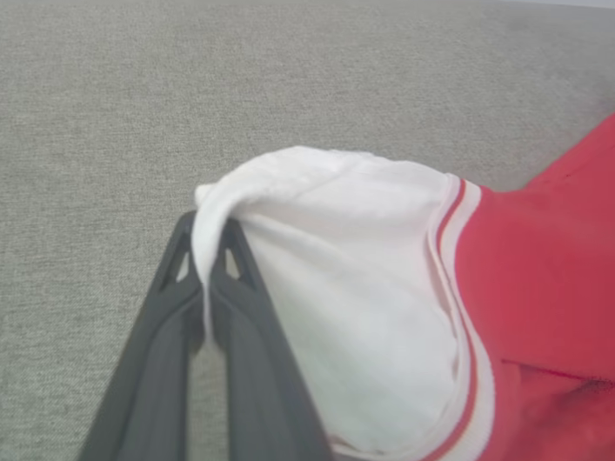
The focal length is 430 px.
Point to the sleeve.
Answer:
[352, 285]

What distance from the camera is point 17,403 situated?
14.9 centimetres

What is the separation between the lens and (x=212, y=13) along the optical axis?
340 millimetres

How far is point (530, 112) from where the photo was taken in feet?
1.074

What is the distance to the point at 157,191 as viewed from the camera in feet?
0.703

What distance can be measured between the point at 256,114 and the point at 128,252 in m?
0.124

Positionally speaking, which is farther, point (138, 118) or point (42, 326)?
point (138, 118)

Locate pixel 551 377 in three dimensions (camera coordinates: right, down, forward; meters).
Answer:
(0.101, 0.061, 0.201)

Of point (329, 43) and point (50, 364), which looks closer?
point (50, 364)

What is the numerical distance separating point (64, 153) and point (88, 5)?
0.188 metres

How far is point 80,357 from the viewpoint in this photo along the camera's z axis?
163 millimetres

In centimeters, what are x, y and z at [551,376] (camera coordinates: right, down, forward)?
(10.1, 6.0, 20.0)

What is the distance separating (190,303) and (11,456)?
0.128 meters

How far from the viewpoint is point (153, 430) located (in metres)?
0.057

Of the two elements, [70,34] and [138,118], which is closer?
[138,118]

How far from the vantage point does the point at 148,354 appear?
2.56 inches

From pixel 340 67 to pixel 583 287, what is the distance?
203 millimetres

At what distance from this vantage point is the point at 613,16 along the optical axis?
1.679 ft
